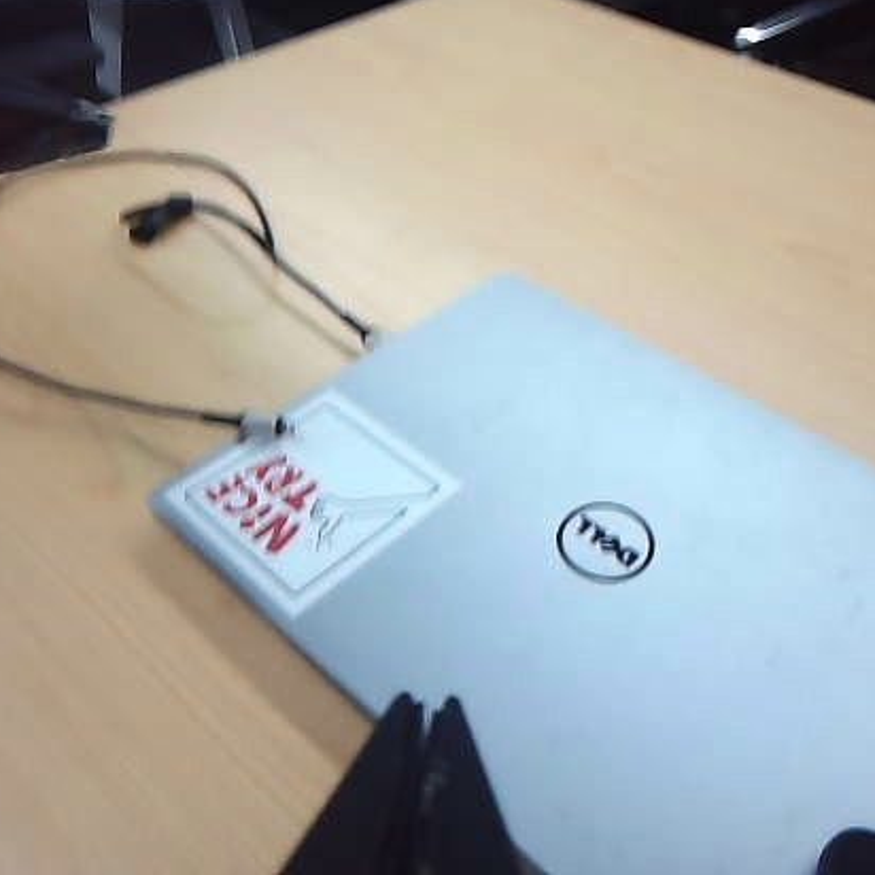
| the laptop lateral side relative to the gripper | right |
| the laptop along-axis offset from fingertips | 22.1 centimeters |
